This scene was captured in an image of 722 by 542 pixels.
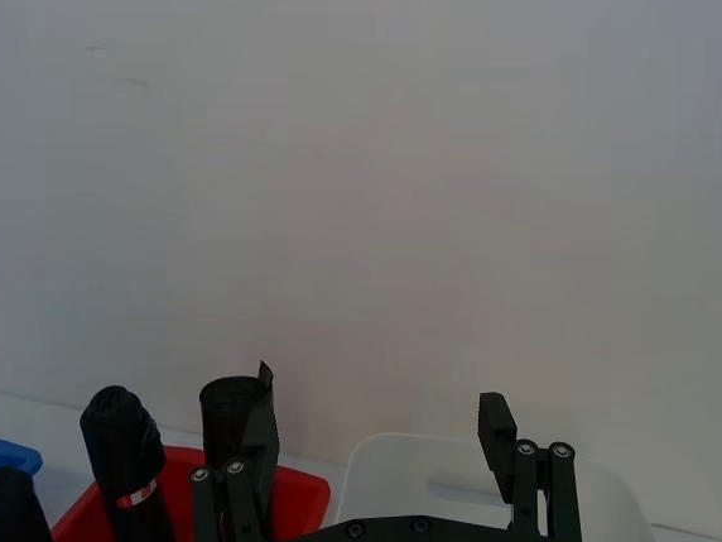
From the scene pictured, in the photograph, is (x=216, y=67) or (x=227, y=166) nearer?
(x=216, y=67)

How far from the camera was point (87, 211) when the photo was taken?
1.466 ft

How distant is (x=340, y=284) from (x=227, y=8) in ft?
0.739

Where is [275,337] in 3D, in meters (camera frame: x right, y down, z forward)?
(-0.078, 0.061, 0.458)

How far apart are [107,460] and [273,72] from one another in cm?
29.0

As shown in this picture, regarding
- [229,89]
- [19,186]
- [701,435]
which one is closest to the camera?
[229,89]

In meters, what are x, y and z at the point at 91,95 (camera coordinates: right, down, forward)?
(-0.219, -0.143, 0.400)

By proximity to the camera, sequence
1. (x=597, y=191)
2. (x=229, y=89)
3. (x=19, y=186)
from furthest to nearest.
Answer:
1. (x=19, y=186)
2. (x=229, y=89)
3. (x=597, y=191)

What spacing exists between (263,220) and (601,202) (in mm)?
260

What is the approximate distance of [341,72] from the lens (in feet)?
1.151

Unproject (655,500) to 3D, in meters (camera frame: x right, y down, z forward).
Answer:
(0.265, 0.206, 0.443)

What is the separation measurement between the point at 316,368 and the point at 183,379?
5.71 inches

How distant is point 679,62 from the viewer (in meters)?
0.303

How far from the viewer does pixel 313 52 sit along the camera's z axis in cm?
34.9

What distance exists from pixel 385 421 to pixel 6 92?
438 millimetres

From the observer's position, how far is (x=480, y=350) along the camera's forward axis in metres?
0.418

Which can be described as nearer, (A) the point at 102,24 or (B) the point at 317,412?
(A) the point at 102,24

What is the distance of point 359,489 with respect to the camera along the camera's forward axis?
1.196 feet

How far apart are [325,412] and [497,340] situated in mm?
182

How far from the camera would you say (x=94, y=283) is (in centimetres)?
47.9

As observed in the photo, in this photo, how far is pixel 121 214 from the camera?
0.439 m

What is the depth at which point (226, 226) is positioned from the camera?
42.2cm
